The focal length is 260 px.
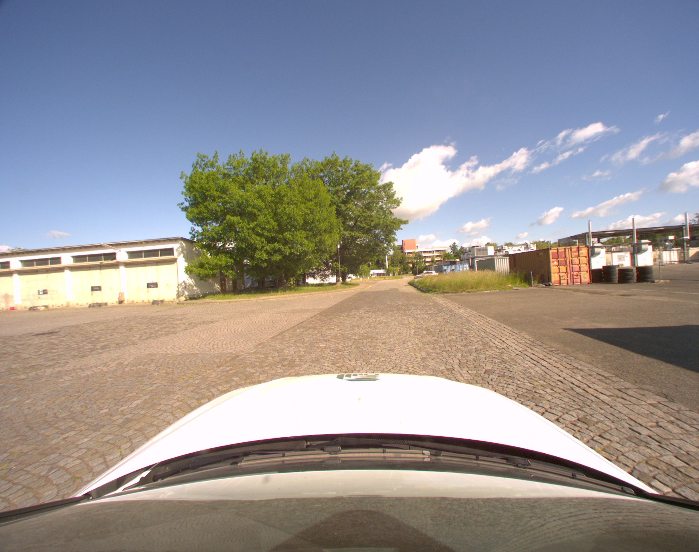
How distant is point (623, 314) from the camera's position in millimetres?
7179

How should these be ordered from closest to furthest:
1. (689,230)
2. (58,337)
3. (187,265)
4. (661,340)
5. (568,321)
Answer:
(661,340) → (568,321) → (58,337) → (187,265) → (689,230)

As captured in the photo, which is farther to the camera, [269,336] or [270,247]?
[270,247]

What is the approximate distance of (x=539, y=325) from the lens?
658 cm

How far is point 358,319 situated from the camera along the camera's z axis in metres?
8.81

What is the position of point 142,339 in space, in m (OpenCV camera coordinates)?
(-6.22, 1.88, 7.67)

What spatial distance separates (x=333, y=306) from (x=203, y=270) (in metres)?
13.5

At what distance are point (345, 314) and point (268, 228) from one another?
12.9m

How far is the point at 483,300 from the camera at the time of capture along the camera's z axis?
40.2ft

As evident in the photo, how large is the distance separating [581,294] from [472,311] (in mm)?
6272

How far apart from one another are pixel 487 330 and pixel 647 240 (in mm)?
64850

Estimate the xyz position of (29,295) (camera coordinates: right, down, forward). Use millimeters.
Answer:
(-32087, 2076, 25802)

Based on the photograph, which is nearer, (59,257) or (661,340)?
(661,340)

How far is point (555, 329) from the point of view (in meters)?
6.10

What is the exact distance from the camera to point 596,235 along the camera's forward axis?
5630cm

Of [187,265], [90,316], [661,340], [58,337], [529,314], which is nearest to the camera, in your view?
[661,340]

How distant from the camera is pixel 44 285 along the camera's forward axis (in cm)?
2553

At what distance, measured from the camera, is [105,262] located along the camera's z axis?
24.6 metres

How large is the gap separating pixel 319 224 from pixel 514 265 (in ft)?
57.3

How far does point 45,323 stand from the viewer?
14390 millimetres

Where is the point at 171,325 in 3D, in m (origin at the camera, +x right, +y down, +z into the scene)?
(-7.18, 1.97, 10.29)

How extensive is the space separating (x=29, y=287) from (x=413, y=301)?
37155 mm
